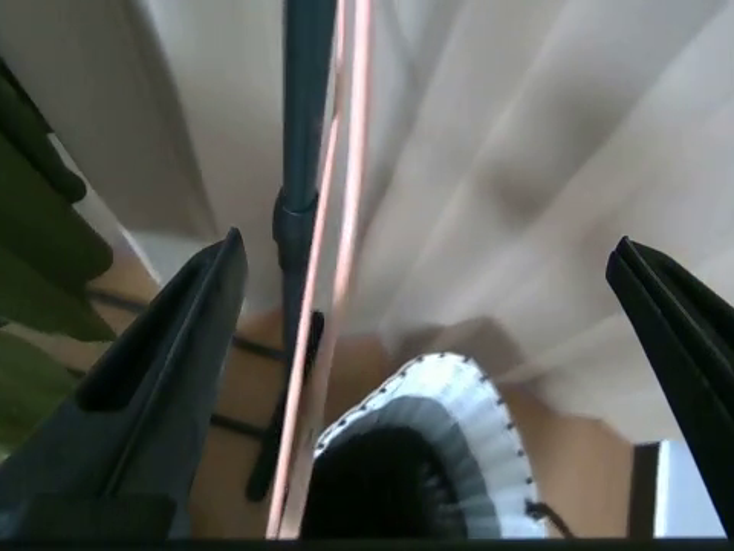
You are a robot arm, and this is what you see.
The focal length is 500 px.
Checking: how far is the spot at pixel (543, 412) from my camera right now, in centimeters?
Approximately 117.4 centimeters.
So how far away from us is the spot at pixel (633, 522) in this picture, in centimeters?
The camera is 111.2 centimeters from the spot at pixel (633, 522).
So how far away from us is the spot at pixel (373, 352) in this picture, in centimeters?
Roughly 115.9 centimeters from the viewpoint.
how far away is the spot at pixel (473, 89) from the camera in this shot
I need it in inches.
I'd say 16.8 inches.
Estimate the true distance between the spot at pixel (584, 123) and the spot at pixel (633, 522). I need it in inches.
The distance is about 42.4 inches.
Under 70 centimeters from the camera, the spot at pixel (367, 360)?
no
